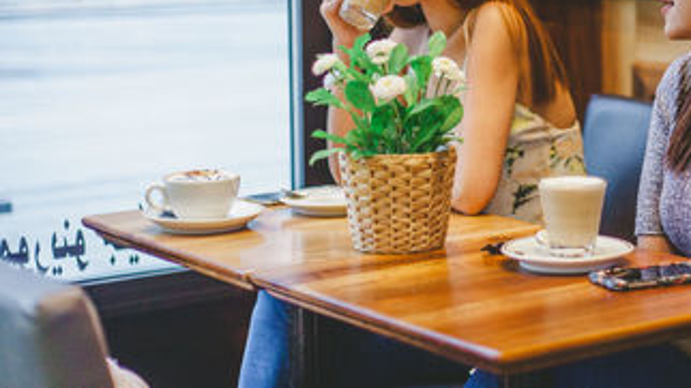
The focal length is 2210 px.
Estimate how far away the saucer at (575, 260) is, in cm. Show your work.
Edge pixels: (500, 251), (632, 251)
Actual size ~ 15.7 cm
Size in pixels = 632 - 500 = 132 px
Distance = focal length * actual size / size in pixels = 2210 * 15.7 / 132 = 262.9 cm
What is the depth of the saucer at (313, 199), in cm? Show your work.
Edge pixels: (284, 205), (346, 199)
Actual size ~ 8.3 cm
Size in pixels = sqrt((346 - 284)**2 + (205 - 199)**2) = 62 px
Distance = focal length * actual size / size in pixels = 2210 * 8.3 / 62 = 295.9 cm
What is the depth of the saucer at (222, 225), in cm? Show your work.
Edge pixels: (148, 221), (265, 207)
Actual size ~ 15.1 cm
Size in pixels = sqrt((265 - 148)**2 + (221 - 207)**2) = 118 px
Distance = focal length * actual size / size in pixels = 2210 * 15.1 / 118 = 282.8 cm
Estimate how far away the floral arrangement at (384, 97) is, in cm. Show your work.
Edge pixels: (305, 97), (461, 97)
Actual size ~ 19.3 cm
Size in pixels = 461 - 305 = 156 px
Distance = focal length * actual size / size in pixels = 2210 * 19.3 / 156 = 273.4 cm
